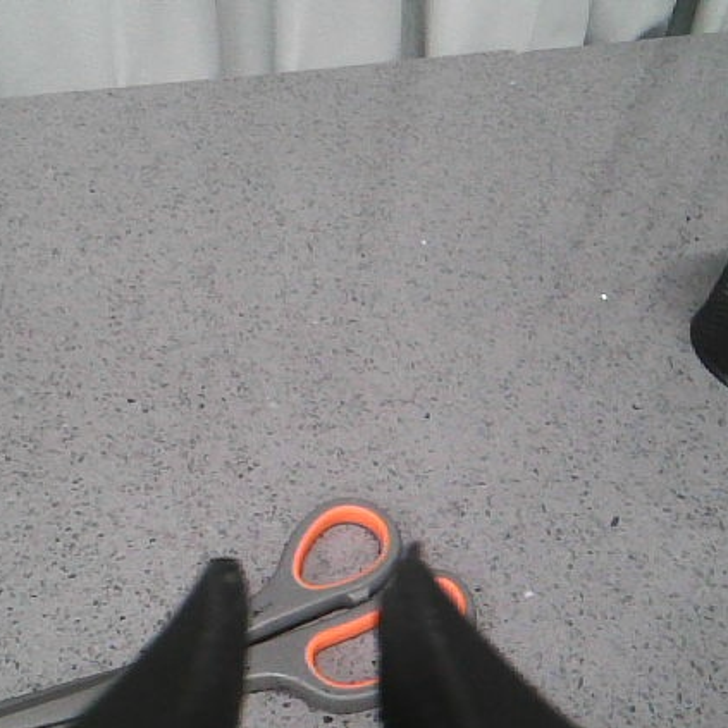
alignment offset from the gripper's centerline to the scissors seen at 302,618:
left 4 mm, then down 116 mm
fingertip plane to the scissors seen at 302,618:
158 mm
